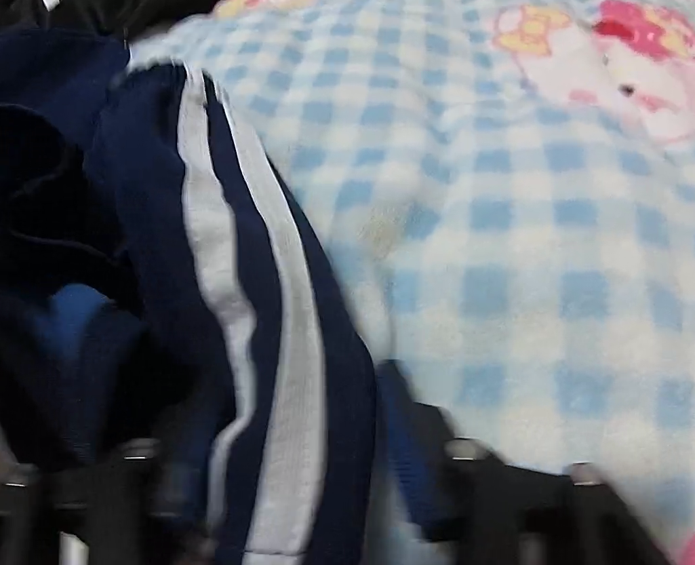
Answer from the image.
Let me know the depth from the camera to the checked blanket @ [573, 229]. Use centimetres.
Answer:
12.0cm.
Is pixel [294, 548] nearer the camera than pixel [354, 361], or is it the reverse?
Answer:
Pixel [294, 548].
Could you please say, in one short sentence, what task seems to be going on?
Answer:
The gripper seems to be handling a piece of clothing on a bed or blanket.
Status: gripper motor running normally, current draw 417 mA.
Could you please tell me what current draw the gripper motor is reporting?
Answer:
The gripper motor is reporting a current draw of 417 mA.
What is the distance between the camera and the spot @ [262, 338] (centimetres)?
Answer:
10.0cm.
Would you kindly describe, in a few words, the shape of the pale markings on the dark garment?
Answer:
Long, narrow bands
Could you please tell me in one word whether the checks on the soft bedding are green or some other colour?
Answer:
Blue
